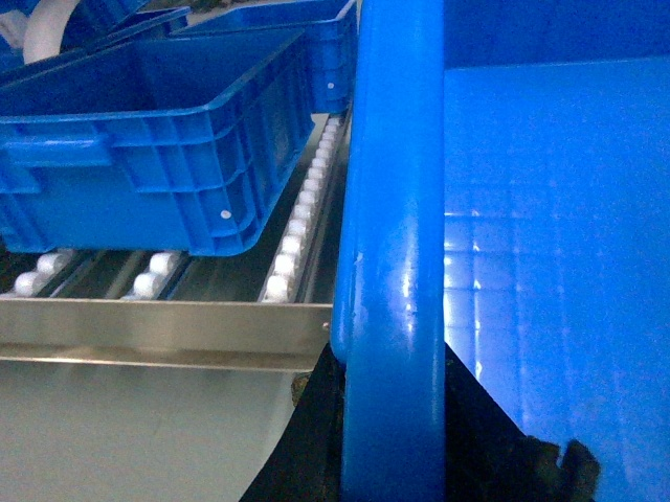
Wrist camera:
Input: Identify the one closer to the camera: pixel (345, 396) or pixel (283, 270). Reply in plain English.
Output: Pixel (345, 396) is nearer the lens.
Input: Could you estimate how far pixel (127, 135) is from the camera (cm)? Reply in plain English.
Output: Roughly 40.0 cm.
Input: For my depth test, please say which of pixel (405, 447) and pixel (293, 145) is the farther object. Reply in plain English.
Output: Pixel (293, 145) is the farther one.
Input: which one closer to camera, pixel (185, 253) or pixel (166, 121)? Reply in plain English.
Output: It's pixel (166, 121).
